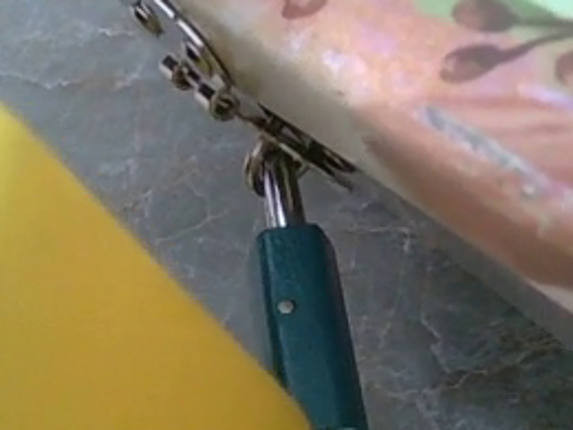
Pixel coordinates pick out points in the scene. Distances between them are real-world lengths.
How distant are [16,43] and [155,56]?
0.10 metres

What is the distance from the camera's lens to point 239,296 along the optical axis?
185mm

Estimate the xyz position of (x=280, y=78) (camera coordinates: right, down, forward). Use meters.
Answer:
(0.000, -0.014, 0.087)

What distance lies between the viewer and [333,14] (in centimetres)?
7.9

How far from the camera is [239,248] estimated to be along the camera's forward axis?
0.634 ft

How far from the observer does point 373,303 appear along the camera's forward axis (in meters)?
0.16

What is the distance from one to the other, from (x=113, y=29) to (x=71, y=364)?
0.831 feet

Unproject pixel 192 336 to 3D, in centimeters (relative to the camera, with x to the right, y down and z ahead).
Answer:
(-0.6, 0.8, 5.7)

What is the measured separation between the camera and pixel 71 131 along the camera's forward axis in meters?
0.27

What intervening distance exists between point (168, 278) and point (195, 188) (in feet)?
0.53

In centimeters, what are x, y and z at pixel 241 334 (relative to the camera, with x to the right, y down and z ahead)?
(-0.9, 2.5, 17.9)

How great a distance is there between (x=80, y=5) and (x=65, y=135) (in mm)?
68

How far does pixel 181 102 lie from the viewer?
240 millimetres

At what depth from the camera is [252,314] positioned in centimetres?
17.9

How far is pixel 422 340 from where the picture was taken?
0.493 ft

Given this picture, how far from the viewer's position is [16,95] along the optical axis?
311mm
